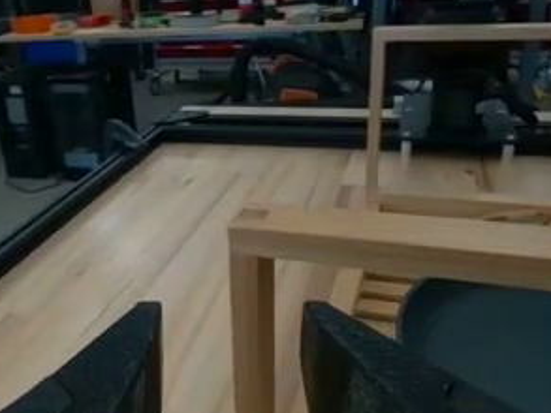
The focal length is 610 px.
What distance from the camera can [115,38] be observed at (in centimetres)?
284.3

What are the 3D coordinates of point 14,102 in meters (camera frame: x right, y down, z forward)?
(-1.387, -0.557, 3.082)

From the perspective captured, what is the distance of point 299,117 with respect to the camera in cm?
84.1

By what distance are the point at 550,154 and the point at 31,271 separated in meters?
0.571

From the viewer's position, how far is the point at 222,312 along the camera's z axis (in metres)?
0.441

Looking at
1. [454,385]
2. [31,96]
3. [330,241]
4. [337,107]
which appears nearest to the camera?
[454,385]

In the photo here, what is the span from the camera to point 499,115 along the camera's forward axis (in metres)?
0.724

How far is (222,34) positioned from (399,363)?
2.742 meters

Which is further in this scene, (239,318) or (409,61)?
(409,61)

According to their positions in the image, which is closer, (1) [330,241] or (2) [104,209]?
(1) [330,241]

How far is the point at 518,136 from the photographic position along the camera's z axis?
72.3 cm

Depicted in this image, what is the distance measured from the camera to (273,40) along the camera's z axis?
2.578 meters

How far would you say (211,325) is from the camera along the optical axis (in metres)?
0.425

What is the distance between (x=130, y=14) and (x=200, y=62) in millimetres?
1614

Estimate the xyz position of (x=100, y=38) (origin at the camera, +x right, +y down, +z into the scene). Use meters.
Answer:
(-0.843, -0.808, 2.858)

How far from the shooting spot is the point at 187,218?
591mm

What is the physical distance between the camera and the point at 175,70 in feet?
15.727

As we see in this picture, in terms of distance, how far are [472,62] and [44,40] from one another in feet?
9.169

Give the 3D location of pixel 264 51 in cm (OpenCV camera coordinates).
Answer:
(-6.0, -66.5, 266.3)

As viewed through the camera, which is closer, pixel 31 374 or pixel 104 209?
pixel 31 374

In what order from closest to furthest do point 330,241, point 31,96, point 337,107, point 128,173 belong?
1. point 330,241
2. point 128,173
3. point 337,107
4. point 31,96

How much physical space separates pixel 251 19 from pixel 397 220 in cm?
284.7

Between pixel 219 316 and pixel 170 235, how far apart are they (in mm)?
143
